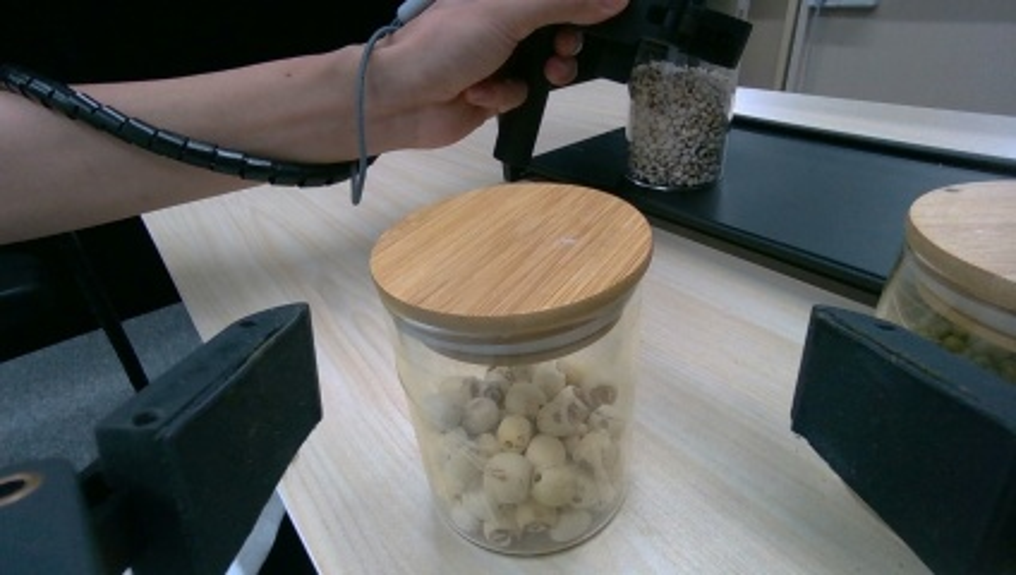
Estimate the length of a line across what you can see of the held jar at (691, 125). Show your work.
Real span: about 6.3 cm
Endpoints: (629, 122), (727, 127)
Apparent span = sqrt((727 - 629)^2 + (127 - 122)^2) = 98 px
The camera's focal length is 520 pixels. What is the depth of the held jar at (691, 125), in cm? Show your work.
Depth = focal length * real span / apparent span = 520 * 6.3 / 98 = 33.4 cm
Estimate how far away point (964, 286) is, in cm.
11.6
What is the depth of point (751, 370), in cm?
20.7
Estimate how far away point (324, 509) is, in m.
0.17
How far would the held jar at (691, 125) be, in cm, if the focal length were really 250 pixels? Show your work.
Depth = focal length * real span / apparent span = 250 * 6.3 / 98 = 16.1 cm
